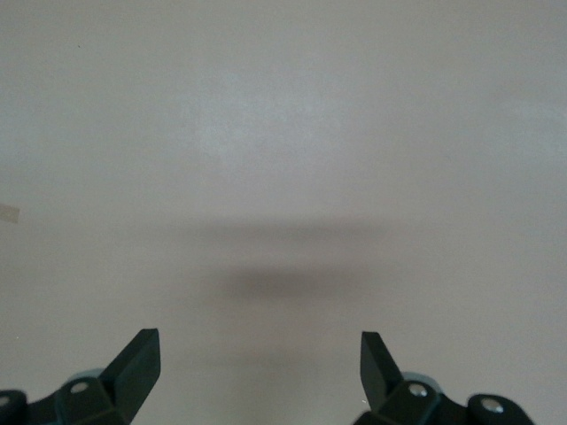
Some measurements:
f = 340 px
Pixel (274, 59) has a depth from the camera of 0.479 m.
From the lens, pixel (390, 373) is about 0.115 m away.
Pixel (487, 57) sits 0.491 m from the camera.
The range from the camera to pixel (462, 176) is 0.515 m.
The distance from the camera to pixel (421, 64) is 0.489 m.
The distance between the camera and pixel (76, 180) comes out to 0.490 m.
The distance from the camera to pixel (373, 286) is 0.533 m.
